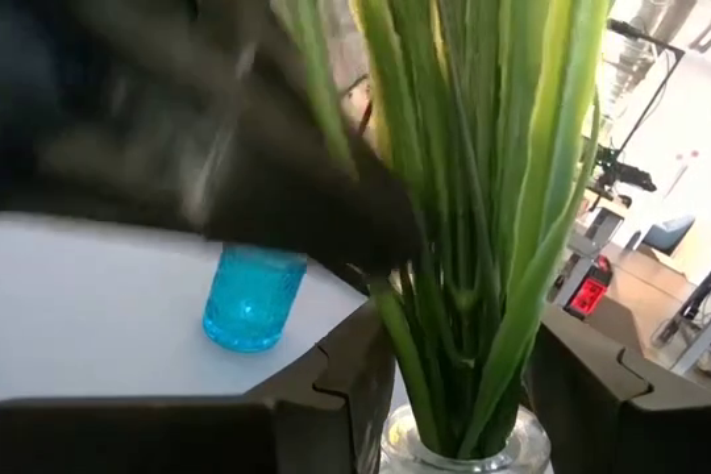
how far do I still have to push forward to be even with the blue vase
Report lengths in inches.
About 7.2 in, forward only.
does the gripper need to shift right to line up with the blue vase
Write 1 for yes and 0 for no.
0
